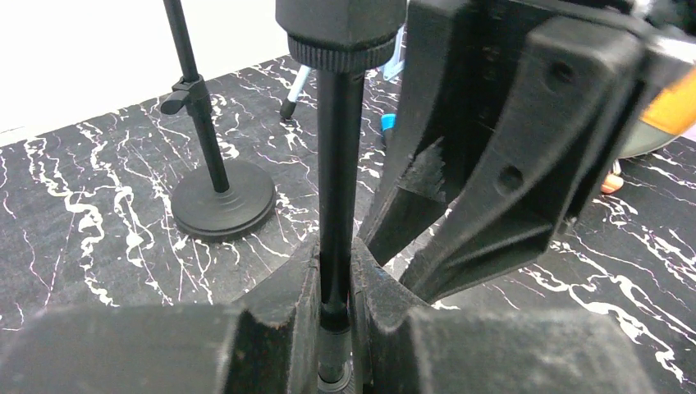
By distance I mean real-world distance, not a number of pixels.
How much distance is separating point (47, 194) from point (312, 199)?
29.8cm

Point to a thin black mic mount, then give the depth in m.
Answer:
(340, 165), 0.084 m

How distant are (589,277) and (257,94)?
49.1cm

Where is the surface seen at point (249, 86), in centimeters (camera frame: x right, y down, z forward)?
(-14.9, -18.3, 56.9)

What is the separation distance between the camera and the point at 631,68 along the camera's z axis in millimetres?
87

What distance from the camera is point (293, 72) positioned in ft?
1.978

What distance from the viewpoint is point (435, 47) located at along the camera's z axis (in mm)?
116

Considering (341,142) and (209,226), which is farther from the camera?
(209,226)

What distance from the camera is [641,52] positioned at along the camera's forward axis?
0.284ft

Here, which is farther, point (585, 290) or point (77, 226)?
point (77, 226)

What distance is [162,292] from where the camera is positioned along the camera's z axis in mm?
318

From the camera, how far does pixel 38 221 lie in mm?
367

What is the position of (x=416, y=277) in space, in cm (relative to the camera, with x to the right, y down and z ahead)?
(2.8, 2.9, 13.3)

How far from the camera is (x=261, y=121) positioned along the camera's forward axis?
1.651ft

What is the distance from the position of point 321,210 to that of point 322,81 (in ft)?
0.127

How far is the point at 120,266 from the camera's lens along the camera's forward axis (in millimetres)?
335

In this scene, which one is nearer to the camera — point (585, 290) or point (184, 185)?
point (585, 290)

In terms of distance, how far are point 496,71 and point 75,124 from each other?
1.838ft
